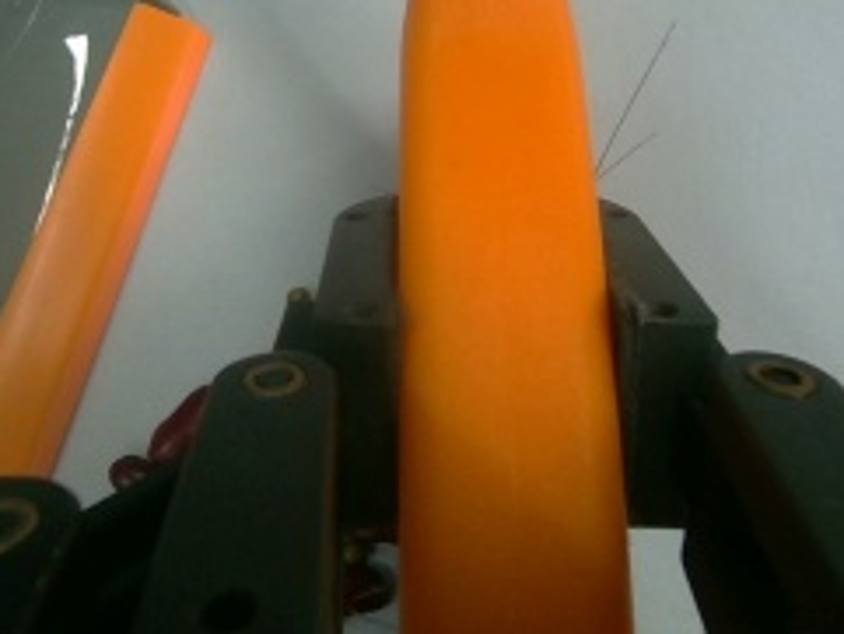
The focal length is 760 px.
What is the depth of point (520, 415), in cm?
7.7
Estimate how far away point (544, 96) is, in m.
0.093
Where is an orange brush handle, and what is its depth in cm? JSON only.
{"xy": [513, 481], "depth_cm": 7.4}
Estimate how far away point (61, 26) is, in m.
0.162
